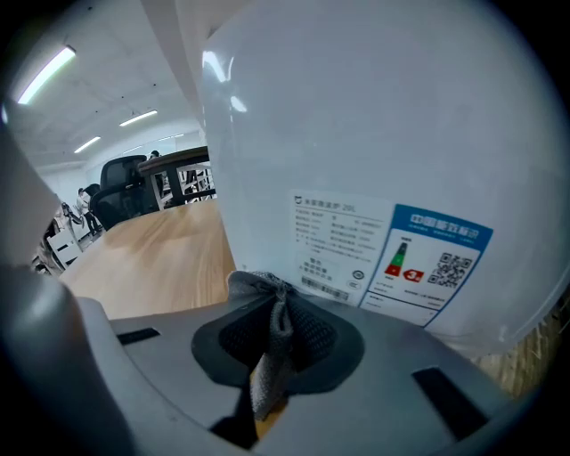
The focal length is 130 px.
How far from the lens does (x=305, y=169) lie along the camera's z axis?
0.227 feet

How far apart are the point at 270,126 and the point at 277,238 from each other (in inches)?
2.91

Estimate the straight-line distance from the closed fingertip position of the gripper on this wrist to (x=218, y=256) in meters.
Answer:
0.145

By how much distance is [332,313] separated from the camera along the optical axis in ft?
0.231

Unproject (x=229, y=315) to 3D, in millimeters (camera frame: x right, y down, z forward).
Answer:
(-31, 50, 65)

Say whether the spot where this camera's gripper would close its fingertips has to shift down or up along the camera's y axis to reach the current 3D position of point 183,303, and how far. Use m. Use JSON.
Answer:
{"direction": "down", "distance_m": 0.041}

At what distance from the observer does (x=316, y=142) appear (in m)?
0.049

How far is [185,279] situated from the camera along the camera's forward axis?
164mm

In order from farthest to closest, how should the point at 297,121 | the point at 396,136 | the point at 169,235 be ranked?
the point at 169,235, the point at 297,121, the point at 396,136

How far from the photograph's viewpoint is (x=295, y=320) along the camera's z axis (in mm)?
85

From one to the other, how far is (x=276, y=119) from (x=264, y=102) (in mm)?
16

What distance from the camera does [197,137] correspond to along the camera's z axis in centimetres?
368.8

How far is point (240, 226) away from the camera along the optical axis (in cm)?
11.2

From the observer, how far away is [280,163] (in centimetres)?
7.5

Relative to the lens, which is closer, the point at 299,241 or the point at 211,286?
the point at 299,241

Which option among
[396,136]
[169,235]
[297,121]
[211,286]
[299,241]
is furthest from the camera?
[169,235]

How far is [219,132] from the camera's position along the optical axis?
9.3 cm

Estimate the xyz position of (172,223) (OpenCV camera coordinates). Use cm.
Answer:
(-36.7, -1.1, 36.5)

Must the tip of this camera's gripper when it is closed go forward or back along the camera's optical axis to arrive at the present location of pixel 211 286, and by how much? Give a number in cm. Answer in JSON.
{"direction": "forward", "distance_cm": 4.8}

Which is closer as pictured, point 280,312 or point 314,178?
point 314,178

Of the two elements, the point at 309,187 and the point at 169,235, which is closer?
the point at 309,187

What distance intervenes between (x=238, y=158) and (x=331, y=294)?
121mm

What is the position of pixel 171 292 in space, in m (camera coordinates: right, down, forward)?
(-0.154, 0.090, 0.140)

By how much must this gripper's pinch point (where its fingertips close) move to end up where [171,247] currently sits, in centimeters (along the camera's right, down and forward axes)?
(-23.9, -0.8, 13.4)

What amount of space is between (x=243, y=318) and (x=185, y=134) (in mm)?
5641

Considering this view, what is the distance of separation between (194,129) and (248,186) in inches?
218.74

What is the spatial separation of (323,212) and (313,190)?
0.53 inches
